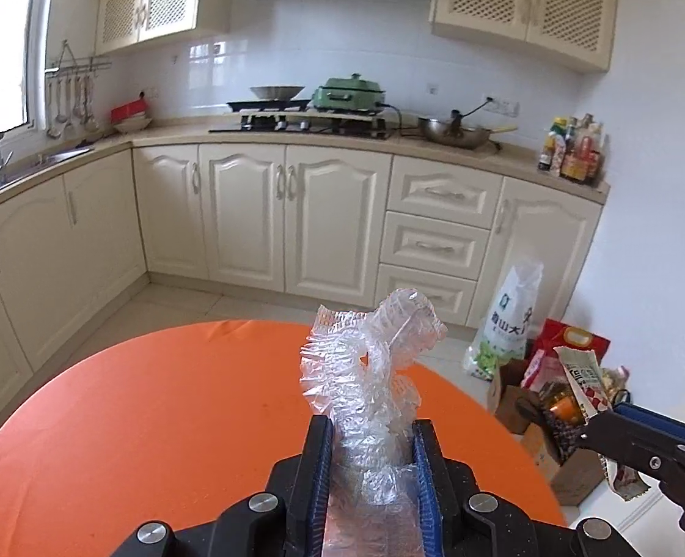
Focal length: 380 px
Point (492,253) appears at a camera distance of 1.532 metres.
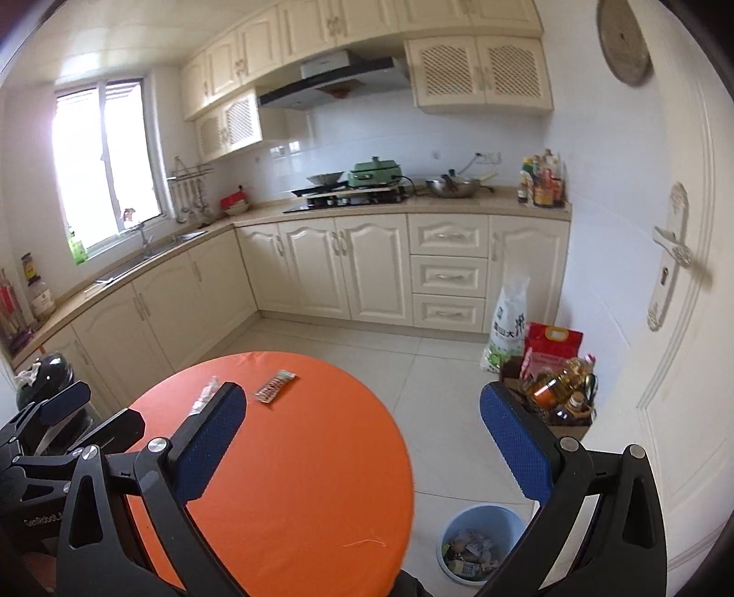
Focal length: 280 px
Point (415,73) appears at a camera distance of 1.172 metres.
